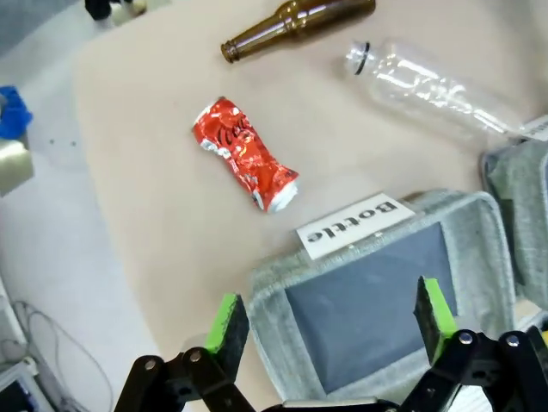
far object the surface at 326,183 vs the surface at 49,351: The surface at 49,351.
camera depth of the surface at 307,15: 0.304 m.
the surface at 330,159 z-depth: 0.348 m.
